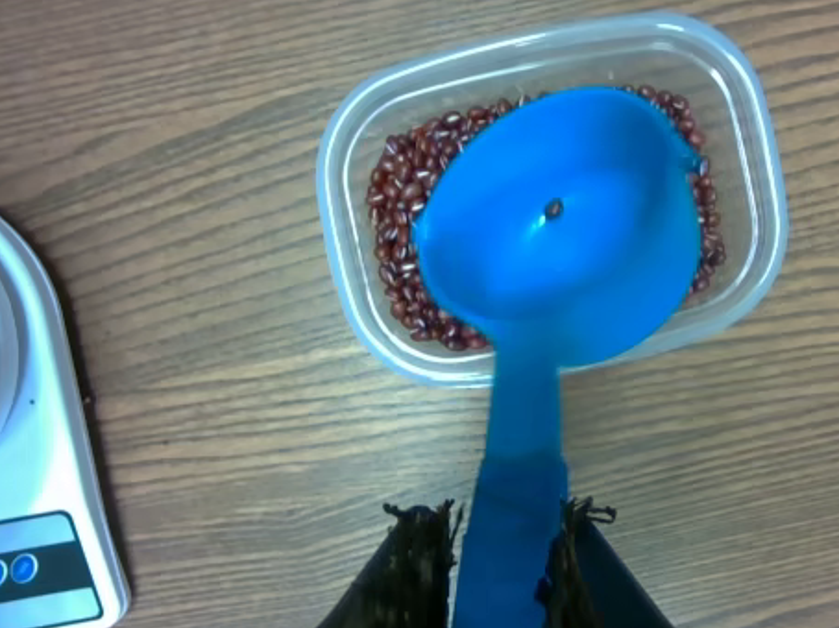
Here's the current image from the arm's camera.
Relative to the jaws, the side-to-side position of the white scale @ (24, 579) is 22.2 centimeters left.
In the end effector frame, the vertical misalignment between the approach axis and the white scale @ (24, 579) is 14.8 centimeters down.
